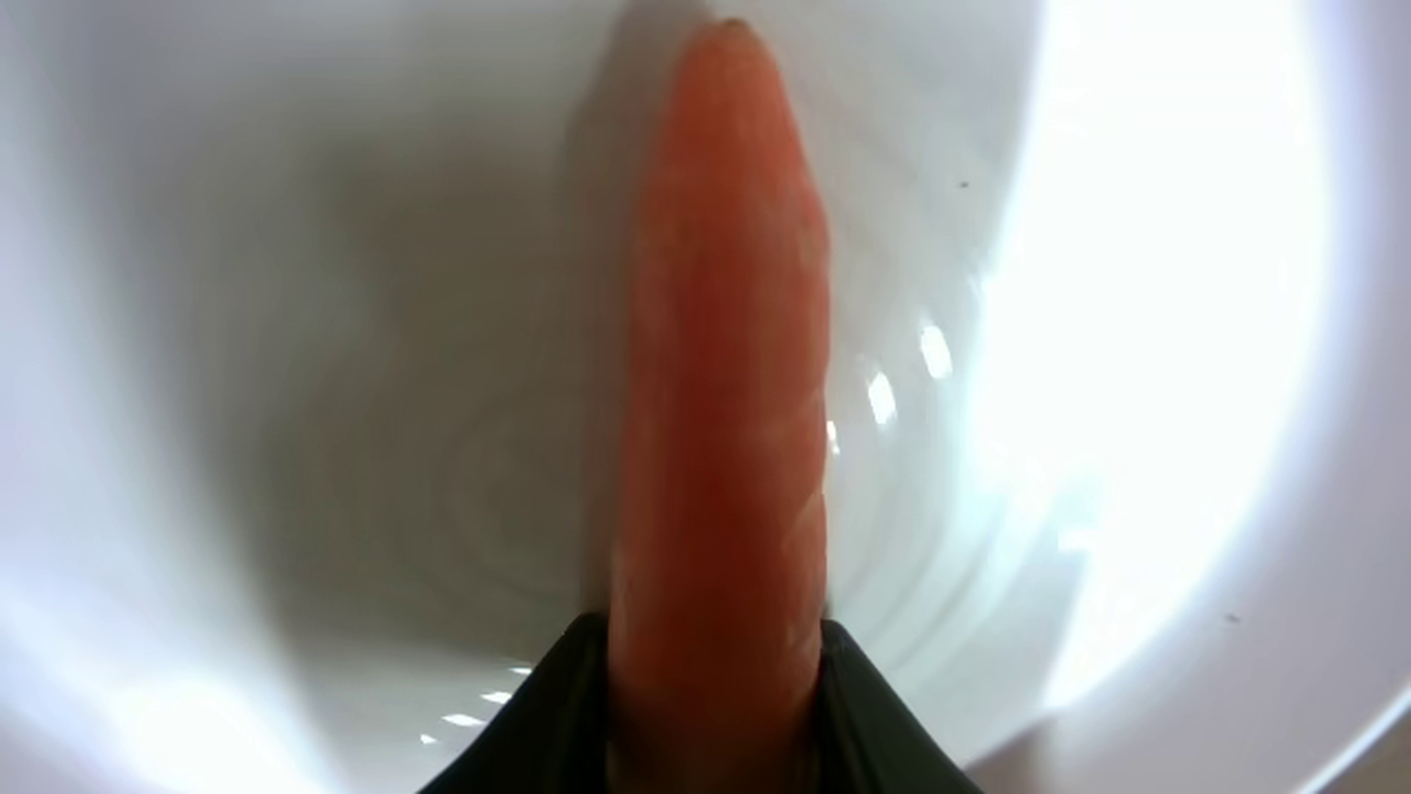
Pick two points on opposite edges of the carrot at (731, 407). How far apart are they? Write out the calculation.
Real span ≈ 1.9 cm
Endpoints: (630, 401), (823, 414)
Apparent span = sqrt((823 - 630)^2 + (414 - 401)^2) = 193 px
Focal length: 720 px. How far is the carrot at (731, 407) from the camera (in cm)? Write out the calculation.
Distance from the camera = focal length * real span / apparent span = 720 * 1.9 / 193 = 7.1 cm
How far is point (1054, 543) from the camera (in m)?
0.088
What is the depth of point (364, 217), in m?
0.067
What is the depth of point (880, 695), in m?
0.071
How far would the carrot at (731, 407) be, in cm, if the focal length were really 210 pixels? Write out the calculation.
Distance from the camera = focal length * real span / apparent span = 210 * 1.9 / 193 = 2.1 cm
